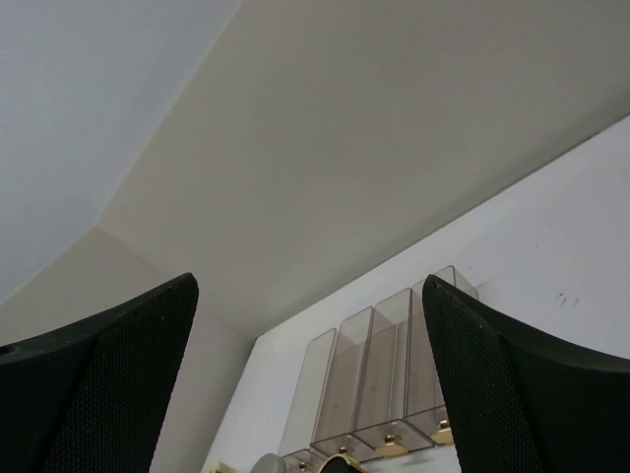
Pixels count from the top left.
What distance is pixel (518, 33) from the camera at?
58.1 centimeters
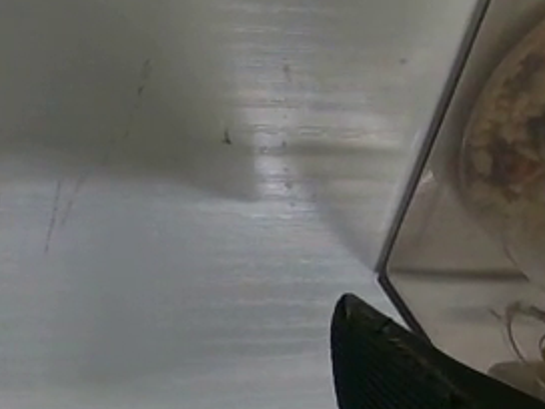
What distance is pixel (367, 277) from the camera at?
18.9 centimeters
